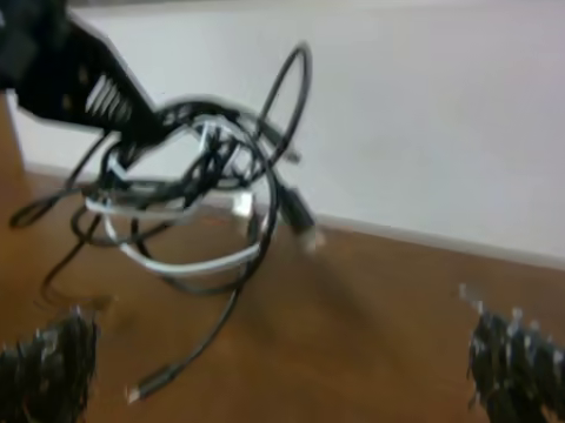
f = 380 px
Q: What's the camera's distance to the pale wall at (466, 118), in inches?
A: 21.4 in
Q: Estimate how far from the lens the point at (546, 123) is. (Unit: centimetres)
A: 51.0 cm
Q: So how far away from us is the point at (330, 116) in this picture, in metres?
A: 0.617 m
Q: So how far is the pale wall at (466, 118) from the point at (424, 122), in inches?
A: 2.2 in
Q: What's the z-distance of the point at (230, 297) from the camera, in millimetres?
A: 496 mm
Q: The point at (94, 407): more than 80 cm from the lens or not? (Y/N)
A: N
